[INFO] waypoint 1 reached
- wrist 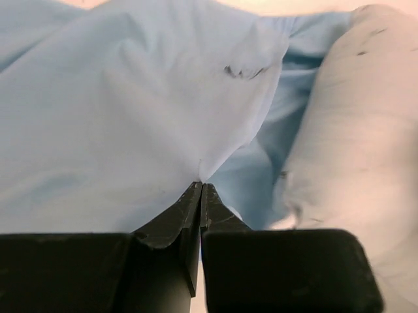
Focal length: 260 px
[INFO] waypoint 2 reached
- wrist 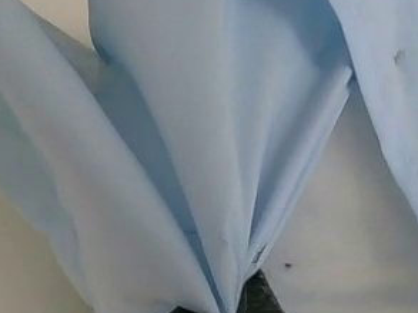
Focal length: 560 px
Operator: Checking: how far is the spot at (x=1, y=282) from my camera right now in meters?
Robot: Approx. 0.312m
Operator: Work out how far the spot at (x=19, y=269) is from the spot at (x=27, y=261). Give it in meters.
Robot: Approx. 0.006m
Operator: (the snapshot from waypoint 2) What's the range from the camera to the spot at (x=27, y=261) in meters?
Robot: Approx. 0.317m
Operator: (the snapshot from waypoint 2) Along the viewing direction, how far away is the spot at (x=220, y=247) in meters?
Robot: Approx. 0.127m
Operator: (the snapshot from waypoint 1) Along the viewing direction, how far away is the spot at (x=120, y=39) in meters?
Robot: Approx. 0.353m
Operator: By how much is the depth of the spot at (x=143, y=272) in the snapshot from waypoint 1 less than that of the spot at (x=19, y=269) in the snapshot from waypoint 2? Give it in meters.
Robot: 0.269m
